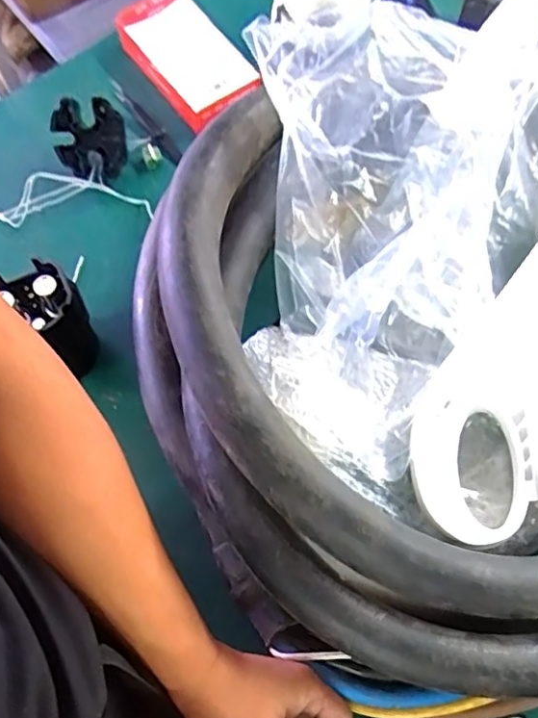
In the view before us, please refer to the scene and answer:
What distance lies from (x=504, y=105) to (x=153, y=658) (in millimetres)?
447

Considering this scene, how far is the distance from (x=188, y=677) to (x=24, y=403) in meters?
0.182

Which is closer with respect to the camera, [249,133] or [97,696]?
[97,696]

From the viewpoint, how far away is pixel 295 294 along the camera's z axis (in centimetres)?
48.8

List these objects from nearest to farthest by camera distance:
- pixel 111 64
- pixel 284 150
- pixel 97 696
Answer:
pixel 97 696 → pixel 284 150 → pixel 111 64

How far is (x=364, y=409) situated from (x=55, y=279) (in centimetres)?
26.0

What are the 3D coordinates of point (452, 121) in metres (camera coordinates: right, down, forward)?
(0.131, -0.152, 0.485)

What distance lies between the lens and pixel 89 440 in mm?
312

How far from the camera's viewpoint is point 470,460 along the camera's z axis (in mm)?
442

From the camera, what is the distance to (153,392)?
0.445 m

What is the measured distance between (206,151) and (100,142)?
217 mm

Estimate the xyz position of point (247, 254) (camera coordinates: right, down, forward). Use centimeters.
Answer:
(-1.5, -6.2, 45.8)

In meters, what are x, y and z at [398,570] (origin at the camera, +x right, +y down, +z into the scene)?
(0.077, 0.126, 0.320)

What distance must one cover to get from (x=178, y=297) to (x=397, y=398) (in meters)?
0.201

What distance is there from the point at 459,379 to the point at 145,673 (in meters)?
0.308

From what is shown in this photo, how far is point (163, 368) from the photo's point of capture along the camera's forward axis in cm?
44.4

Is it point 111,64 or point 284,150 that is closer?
point 284,150

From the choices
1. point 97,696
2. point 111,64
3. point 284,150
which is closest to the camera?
point 97,696

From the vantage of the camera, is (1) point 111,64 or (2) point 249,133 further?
(1) point 111,64

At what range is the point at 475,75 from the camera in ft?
1.532

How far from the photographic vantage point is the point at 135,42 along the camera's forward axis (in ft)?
2.371

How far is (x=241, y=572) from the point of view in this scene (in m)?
0.395

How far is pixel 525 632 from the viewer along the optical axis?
33.4cm
